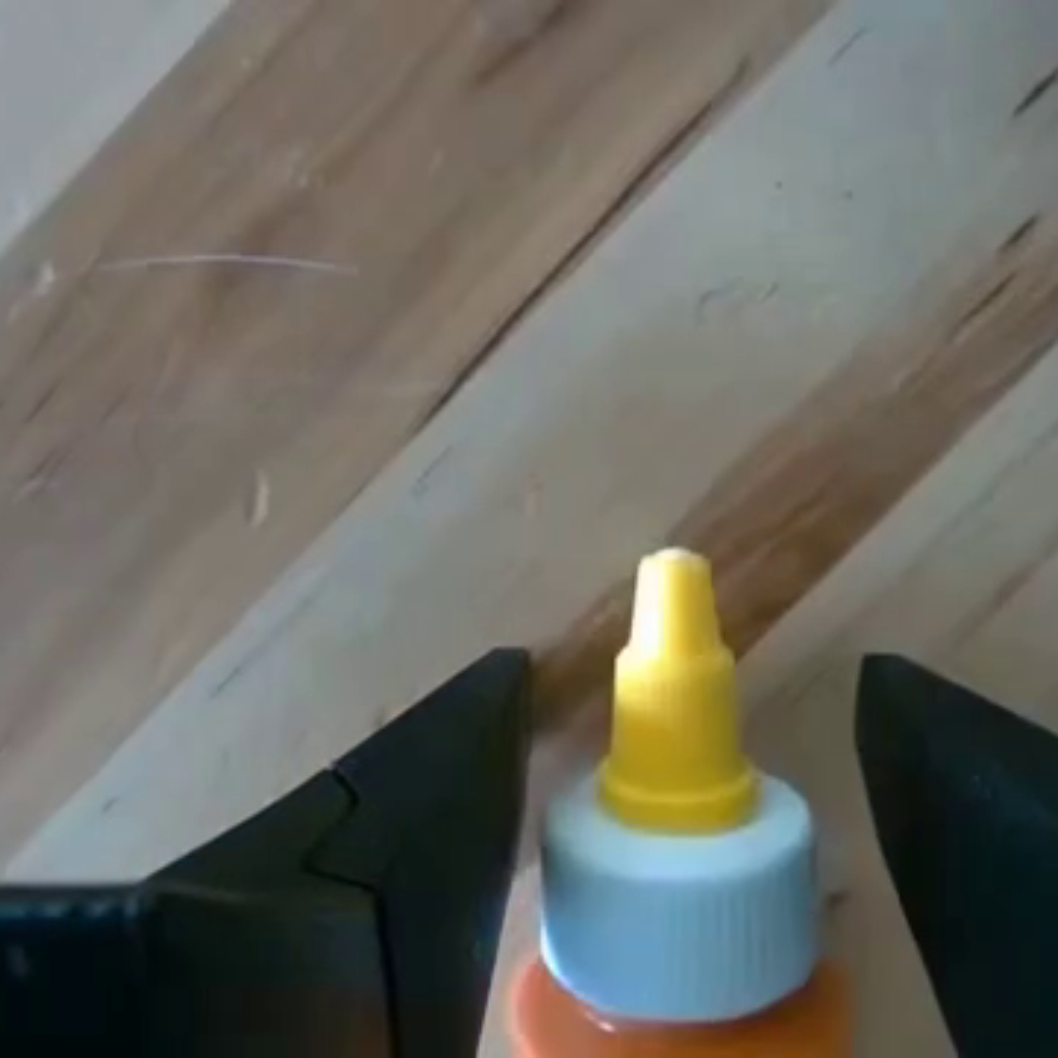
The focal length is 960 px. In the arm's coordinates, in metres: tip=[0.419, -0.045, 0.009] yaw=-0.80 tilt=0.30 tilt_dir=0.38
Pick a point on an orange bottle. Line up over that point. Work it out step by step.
Orange bottle: pixel (662, 880)
Spot straight below the gripper: (711, 702)
Offset right in the picture ≈ -0.009 m
Offset up in the picture ≈ -0.011 m
Picture right, in the arm's axes = (cos(yaw), sin(yaw)) = (cos(-0.80), sin(-0.80)) = (0.697, -0.717)
Picture up, in the arm's axes = (-sin(yaw), cos(yaw)) = (0.717, 0.697)
Move = offset right × picture right + offset up × picture up = -0.009 × (0.697, -0.717) + (-0.011) × (0.717, 0.697) = (-0.014, -0.001) m
Goal = tip + move = (0.419, -0.045) + (-0.014, -0.001) = (0.405, -0.046) m
Length of the move = √((-0.014)² + (-0.001)²) = 0.014 m
Lined up before moving (within 0.02 m)? 0.014 < 0.02, so yes
